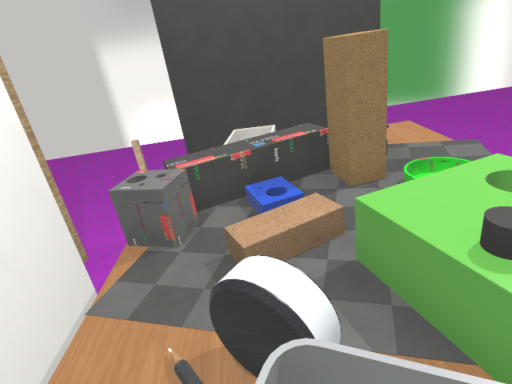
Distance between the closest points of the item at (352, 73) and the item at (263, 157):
0.008 m
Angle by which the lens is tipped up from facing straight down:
66°
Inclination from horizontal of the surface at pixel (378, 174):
90°
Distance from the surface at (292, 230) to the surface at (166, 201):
0.148 m
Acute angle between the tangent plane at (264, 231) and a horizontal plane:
0°
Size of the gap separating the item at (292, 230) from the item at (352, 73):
0.098 m
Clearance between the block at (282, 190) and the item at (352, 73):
0.083 m
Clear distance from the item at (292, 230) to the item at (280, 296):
0.064 m
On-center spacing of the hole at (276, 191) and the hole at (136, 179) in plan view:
0.173 m
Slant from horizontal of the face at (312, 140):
90°
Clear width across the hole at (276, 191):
0.030 m
